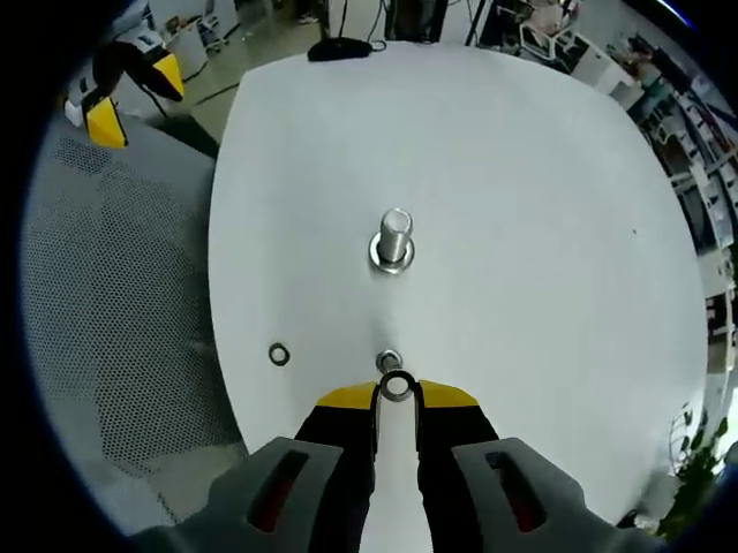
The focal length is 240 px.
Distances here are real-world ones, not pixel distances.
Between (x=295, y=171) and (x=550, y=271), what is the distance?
29.0 centimetres

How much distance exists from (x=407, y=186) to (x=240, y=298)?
7.59 inches

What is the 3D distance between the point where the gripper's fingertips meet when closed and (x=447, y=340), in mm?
81

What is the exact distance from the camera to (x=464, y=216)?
225 mm

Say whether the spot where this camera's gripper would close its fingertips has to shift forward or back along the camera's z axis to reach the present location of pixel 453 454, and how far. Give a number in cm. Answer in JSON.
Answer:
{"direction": "back", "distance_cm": 7.5}

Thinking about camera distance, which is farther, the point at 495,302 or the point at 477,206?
the point at 477,206

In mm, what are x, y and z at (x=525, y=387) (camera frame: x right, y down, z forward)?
(134, 106, 189)

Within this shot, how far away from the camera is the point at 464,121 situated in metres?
0.26

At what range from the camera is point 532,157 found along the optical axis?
0.838ft

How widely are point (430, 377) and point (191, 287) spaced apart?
0.25 meters

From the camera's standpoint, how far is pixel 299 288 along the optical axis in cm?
20.0

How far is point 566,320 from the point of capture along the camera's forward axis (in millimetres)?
206

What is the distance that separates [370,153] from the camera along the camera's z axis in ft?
0.78

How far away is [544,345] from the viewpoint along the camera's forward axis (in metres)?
0.20

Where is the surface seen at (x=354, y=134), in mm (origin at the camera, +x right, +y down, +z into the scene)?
(-35, -163, 244)

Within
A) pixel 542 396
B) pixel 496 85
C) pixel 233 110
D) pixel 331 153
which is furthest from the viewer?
pixel 496 85

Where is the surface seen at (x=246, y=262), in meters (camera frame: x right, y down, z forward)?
(-0.131, -0.014, 0.203)

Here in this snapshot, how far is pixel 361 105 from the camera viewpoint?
259 mm

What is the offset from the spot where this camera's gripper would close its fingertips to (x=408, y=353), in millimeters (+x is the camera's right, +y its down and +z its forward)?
(8, 7, 65)

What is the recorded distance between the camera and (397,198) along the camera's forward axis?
22.5cm

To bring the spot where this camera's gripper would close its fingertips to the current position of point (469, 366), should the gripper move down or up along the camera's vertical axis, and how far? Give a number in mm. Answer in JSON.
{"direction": "down", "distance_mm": 23}

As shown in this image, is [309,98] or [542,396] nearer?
[542,396]

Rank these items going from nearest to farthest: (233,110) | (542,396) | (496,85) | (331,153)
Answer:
(542,396) → (331,153) → (233,110) → (496,85)

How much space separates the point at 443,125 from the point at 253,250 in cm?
26.1

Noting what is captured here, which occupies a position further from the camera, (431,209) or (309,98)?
(309,98)

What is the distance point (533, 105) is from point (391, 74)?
0.832ft

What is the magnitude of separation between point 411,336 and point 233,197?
0.762 ft
